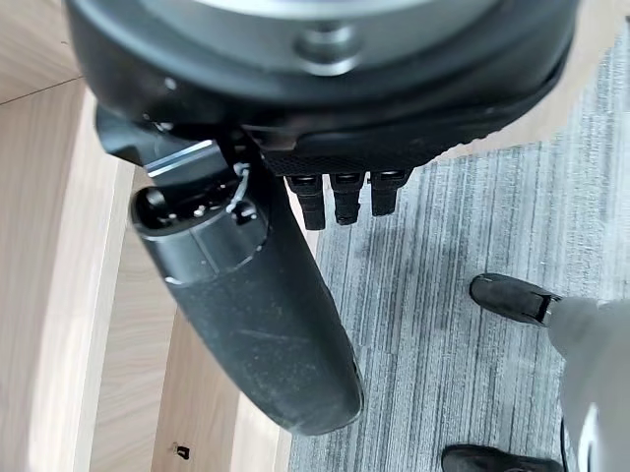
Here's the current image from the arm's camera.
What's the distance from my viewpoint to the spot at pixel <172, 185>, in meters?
Roughly 0.067 meters.
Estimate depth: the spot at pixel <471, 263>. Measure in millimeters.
Looks like 564 millimeters.
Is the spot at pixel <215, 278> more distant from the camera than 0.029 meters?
Yep
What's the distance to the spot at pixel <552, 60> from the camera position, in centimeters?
Roughly 5.3 centimeters from the viewpoint.
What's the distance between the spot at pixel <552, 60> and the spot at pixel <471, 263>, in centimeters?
57.5 centimeters
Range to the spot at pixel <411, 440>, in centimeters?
The spot at pixel <411, 440> sits about 58.4 centimeters away.
